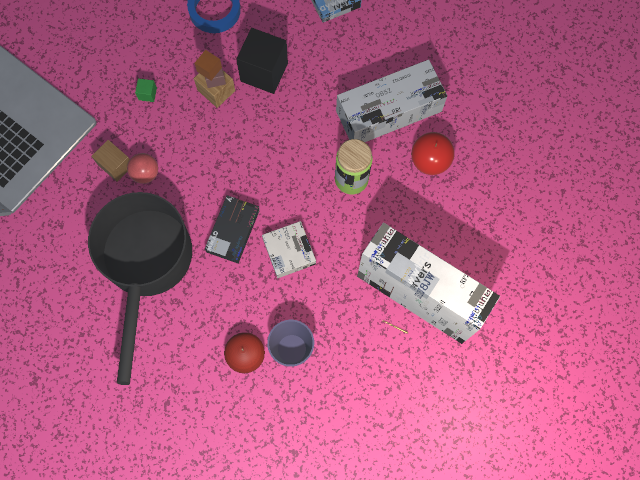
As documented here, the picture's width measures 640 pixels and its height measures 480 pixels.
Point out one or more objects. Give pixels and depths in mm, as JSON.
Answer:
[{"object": "ball", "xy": [142, 168], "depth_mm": 1480}, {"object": "box", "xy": [232, 229], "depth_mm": 1478}]

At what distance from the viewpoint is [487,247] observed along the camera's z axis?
150.1 centimetres

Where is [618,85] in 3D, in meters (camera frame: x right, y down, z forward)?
(0.587, -0.304, 1.591)

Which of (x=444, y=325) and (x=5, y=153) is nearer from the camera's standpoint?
(x=444, y=325)

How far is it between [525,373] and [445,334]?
0.156 m

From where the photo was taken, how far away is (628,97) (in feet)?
5.199

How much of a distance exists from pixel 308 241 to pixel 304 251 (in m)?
0.020

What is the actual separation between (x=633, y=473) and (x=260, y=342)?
0.681 metres

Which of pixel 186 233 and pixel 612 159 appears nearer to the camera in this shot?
pixel 186 233

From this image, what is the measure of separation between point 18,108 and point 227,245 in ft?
1.627

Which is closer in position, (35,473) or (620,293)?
(35,473)

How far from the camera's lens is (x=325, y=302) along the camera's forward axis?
4.825 ft

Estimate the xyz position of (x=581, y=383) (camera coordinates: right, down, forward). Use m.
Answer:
(0.464, 0.254, 1.435)

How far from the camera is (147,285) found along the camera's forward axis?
1.386 meters

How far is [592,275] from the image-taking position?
58.58 inches

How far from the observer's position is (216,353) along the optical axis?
1.444 metres

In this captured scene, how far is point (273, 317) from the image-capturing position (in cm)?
146.3

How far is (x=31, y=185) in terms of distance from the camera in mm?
1514
